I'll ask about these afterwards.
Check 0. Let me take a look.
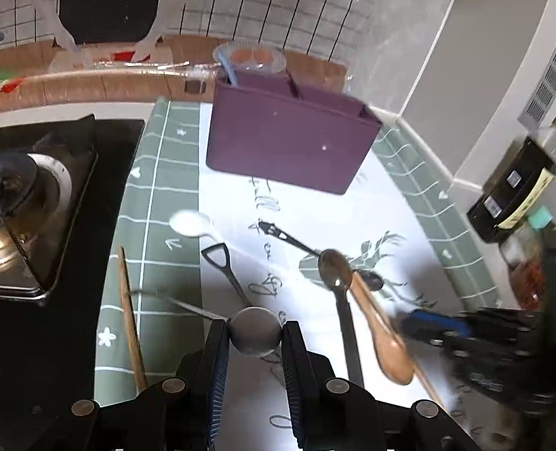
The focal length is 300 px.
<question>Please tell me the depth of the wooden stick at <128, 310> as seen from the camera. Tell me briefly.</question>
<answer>Looks like 19.6 centimeters.</answer>
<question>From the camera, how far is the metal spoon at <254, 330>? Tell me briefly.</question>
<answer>It's roughly 12.0 centimeters from the lens.</answer>
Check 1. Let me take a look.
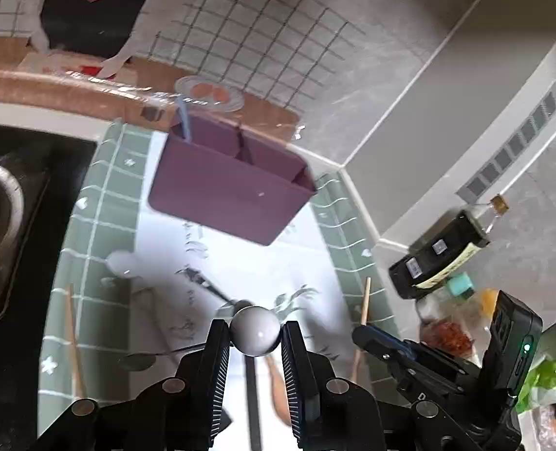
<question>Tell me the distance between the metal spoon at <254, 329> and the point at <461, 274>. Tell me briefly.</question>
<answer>I get 51.6 centimeters.</answer>
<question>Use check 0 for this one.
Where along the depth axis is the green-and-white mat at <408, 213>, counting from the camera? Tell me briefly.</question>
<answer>About 40.7 centimeters.</answer>
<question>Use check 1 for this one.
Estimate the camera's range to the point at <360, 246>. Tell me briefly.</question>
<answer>It's roughly 51.2 centimeters from the lens.</answer>
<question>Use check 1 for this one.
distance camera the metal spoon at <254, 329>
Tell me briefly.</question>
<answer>Looks like 12.0 centimeters.</answer>
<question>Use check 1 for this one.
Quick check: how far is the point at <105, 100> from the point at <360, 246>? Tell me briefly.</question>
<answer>Best guess: 49.3 centimeters.</answer>
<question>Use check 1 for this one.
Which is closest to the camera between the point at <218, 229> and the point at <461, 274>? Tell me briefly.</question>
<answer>I'd say the point at <218, 229>.</answer>
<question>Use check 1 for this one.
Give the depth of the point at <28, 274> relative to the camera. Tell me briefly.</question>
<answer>Close to 20.5 centimeters.</answer>
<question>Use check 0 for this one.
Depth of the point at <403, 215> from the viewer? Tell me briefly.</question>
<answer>Somewhere near 39.8 centimeters.</answer>
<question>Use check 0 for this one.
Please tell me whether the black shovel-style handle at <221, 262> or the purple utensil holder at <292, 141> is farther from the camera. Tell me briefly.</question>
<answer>It's the purple utensil holder.</answer>
